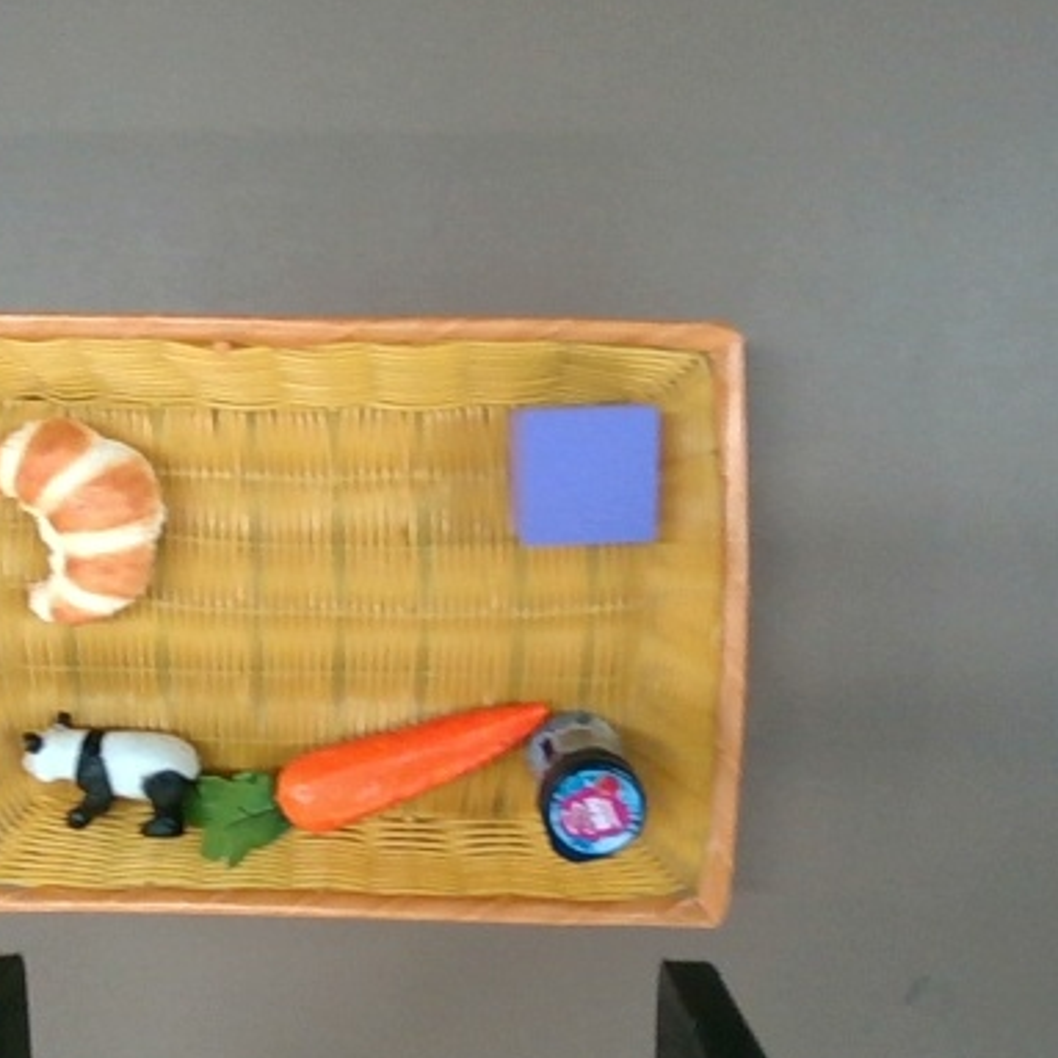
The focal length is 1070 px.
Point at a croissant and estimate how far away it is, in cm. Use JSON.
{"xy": [89, 490], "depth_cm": 49.8}
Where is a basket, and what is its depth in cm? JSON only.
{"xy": [349, 587], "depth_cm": 55.2}
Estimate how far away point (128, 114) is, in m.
0.517
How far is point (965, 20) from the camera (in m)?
0.504
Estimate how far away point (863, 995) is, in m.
0.592
